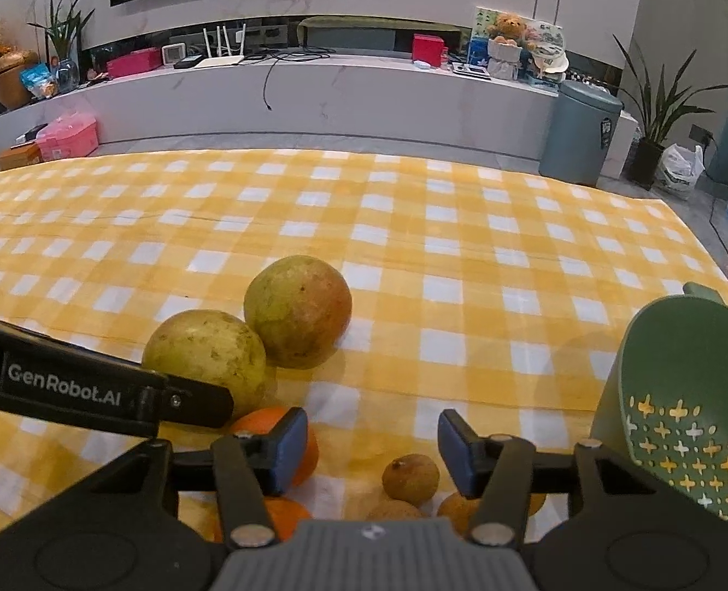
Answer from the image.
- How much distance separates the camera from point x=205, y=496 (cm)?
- 17.8 cm from the camera.
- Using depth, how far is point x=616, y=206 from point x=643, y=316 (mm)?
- roughly 335 mm
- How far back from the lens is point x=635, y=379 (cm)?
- Around 20.9 cm.
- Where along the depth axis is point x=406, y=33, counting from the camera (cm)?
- It's roughly 149.8 cm from the lens.
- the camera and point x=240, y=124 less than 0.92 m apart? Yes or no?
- No
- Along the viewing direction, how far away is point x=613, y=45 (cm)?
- About 133.0 cm from the camera.
